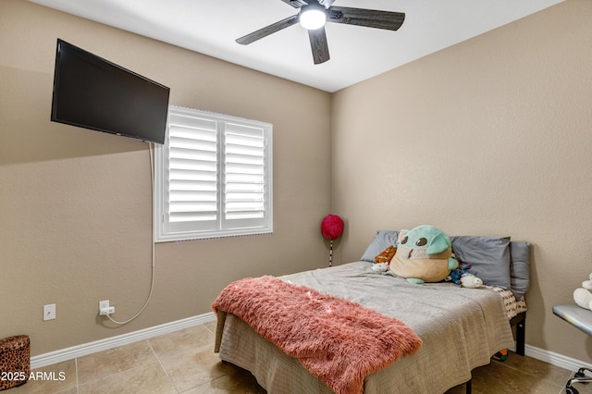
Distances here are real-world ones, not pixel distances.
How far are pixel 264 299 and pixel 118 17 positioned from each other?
2508mm

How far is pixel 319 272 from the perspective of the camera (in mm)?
2791

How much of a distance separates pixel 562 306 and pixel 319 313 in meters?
1.68

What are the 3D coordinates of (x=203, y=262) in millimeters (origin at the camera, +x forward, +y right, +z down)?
(3102, -950, 666)

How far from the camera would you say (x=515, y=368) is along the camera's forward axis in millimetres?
2244

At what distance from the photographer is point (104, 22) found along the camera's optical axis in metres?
2.55

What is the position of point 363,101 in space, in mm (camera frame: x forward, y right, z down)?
(3793, 849, -1196)

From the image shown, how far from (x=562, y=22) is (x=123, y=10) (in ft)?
11.1

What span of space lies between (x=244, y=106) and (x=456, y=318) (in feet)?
9.19

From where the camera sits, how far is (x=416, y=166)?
128 inches

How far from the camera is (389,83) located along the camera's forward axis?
3.49 m

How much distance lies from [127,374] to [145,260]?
929 mm

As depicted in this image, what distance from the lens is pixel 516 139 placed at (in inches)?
99.0

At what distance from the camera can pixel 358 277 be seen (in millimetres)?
2641

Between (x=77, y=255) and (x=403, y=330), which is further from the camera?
(x=77, y=255)

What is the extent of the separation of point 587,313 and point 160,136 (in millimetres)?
3374

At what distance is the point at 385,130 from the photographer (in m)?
3.56

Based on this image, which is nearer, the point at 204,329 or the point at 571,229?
the point at 571,229

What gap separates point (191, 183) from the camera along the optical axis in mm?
2979

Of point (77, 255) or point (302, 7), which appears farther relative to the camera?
point (77, 255)

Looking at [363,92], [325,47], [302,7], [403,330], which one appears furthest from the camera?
[363,92]

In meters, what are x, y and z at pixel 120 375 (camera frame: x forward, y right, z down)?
(2.17, -1.25, 1.27)

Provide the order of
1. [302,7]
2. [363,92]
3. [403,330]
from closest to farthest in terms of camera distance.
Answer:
[403,330] → [302,7] → [363,92]
